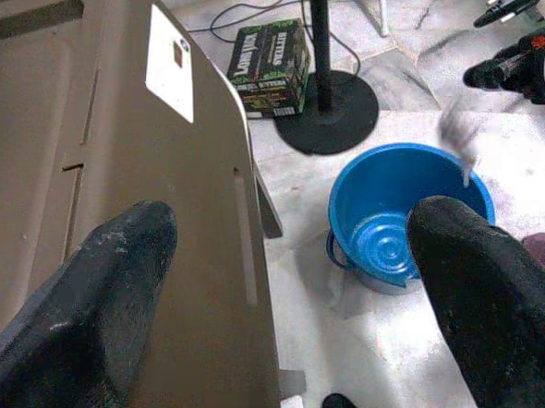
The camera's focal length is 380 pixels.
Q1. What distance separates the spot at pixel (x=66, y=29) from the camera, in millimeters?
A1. 277 mm

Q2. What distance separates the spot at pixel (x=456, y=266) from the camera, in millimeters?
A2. 78 mm

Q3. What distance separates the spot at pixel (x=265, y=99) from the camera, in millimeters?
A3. 977 mm

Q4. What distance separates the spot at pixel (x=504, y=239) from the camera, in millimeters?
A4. 73 mm

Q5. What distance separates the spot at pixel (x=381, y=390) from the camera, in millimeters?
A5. 737 mm

